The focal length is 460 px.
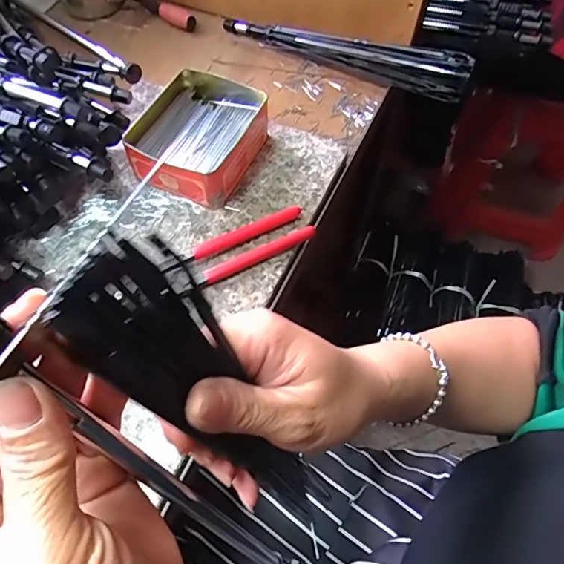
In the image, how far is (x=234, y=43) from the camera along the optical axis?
59.4 centimetres

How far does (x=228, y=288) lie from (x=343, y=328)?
67.4 centimetres

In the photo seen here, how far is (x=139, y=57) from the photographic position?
0.604 meters

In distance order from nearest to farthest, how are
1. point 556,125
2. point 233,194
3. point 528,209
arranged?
point 233,194 → point 556,125 → point 528,209

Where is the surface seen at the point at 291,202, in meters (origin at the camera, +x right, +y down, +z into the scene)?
(0.009, -0.077, 0.443)

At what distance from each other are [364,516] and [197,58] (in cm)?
56.0

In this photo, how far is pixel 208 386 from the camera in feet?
0.548

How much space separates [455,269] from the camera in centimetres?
107.8

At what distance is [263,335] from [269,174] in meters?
0.294

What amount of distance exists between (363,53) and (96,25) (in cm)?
35.5

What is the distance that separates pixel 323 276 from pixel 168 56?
0.576 meters

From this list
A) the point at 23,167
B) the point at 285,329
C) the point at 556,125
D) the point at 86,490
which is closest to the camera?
the point at 86,490

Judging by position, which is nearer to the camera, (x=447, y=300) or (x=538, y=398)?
(x=538, y=398)

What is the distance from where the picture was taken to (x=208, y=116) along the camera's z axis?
1.528ft

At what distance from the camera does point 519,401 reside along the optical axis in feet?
0.988

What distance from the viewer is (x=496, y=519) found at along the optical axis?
265 mm

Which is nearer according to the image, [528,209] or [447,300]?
[447,300]

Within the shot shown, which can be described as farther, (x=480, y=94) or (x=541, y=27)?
(x=480, y=94)

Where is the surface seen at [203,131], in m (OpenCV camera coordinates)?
(-0.077, -0.147, 0.452)

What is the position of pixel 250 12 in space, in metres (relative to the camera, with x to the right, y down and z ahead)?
(-0.042, -0.360, 0.616)

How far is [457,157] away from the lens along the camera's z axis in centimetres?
136.1

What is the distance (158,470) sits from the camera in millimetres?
189

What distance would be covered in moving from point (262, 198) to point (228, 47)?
0.881ft
